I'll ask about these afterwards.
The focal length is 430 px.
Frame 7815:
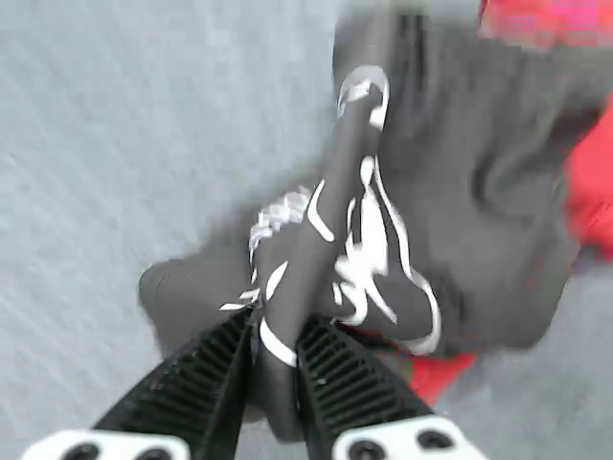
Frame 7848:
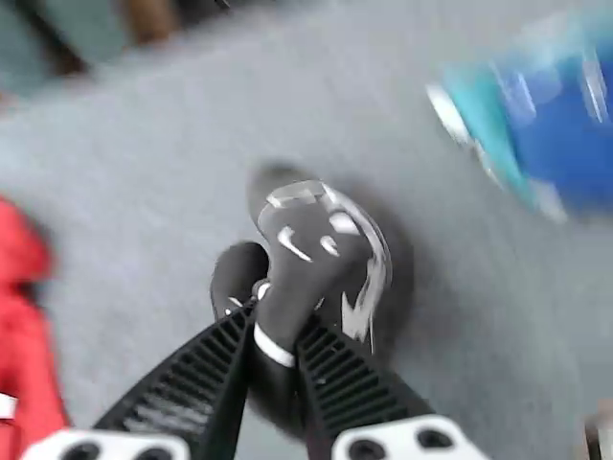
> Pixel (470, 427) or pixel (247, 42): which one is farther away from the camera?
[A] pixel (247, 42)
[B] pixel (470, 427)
A
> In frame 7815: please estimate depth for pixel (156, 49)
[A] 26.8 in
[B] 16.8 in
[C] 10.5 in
C
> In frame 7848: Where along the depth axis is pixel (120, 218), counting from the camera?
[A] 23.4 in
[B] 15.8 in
B
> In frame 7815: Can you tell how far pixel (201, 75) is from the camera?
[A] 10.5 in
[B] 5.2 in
A
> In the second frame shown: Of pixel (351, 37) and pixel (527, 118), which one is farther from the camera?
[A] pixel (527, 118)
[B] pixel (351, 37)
B
